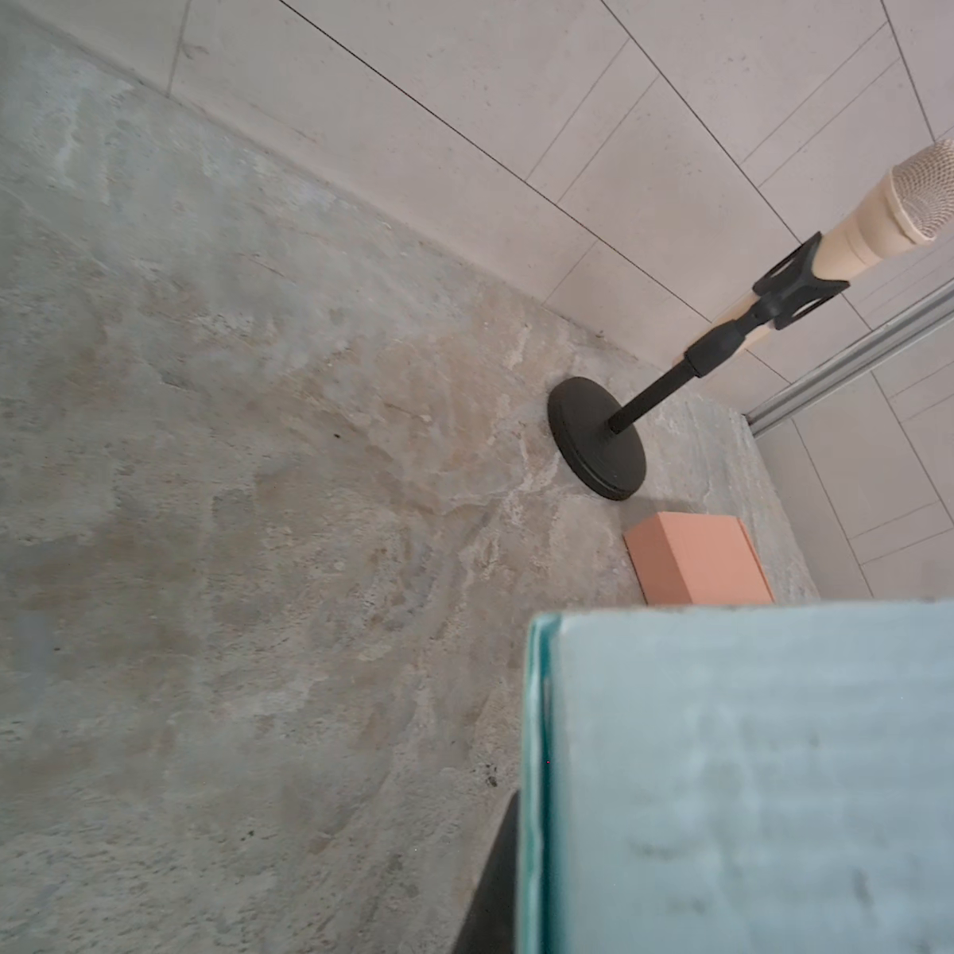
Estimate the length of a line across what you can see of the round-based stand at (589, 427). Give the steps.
Actual size: about 11.1 cm
Edges: (560, 384), (634, 493)
Apparent size = sqrt((634 - 560)^2 + (493 - 384)^2) = 132 px
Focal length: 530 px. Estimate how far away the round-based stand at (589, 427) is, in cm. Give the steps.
Depth = focal length * actual size / apparent size = 530 * 11.1 / 132 = 44.6 cm
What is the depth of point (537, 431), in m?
0.439
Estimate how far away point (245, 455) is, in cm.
26.3
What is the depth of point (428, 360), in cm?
38.5
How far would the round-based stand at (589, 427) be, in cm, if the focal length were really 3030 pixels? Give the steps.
Depth = focal length * actual size / apparent size = 3030 * 11.1 / 132 = 254.8 cm
